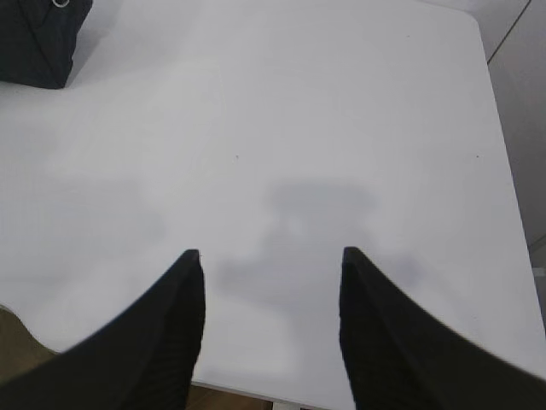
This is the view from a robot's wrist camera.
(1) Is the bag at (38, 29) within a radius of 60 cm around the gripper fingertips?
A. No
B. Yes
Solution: B
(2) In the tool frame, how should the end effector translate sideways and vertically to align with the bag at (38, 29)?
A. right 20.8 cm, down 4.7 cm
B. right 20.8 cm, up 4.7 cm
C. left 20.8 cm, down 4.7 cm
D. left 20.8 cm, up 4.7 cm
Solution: D
